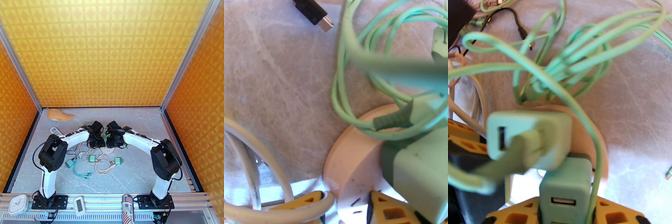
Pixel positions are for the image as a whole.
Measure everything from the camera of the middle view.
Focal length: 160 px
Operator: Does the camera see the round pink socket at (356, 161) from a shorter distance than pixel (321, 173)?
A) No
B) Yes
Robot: B
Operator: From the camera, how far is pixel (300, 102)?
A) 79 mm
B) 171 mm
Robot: A
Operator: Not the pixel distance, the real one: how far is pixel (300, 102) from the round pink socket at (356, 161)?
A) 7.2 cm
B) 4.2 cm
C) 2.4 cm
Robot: B
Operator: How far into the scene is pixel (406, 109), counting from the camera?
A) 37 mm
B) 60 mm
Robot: B
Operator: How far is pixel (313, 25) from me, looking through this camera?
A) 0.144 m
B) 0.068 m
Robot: B
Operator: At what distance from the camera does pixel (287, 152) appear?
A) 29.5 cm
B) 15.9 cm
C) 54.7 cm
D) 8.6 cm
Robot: D
